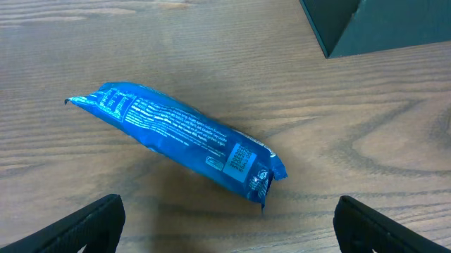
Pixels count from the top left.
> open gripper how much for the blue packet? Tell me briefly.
The blue packet is roughly 4.3 cm across.
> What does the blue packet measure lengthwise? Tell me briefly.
At full length, the blue packet measures close to 15.5 cm.
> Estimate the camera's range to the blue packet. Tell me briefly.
The distance between the lens and the blue packet is 16.6 cm.
